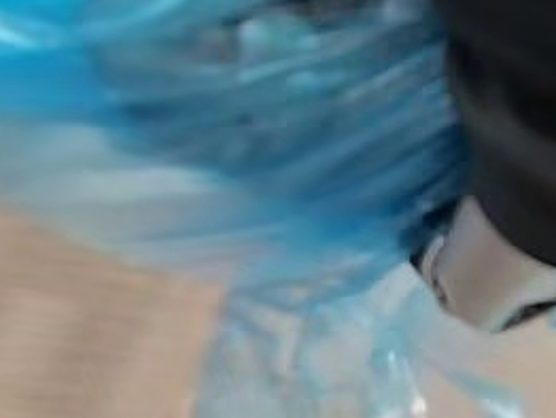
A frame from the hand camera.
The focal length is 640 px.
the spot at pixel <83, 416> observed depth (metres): 0.57
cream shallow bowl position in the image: Cream shallow bowl not visible
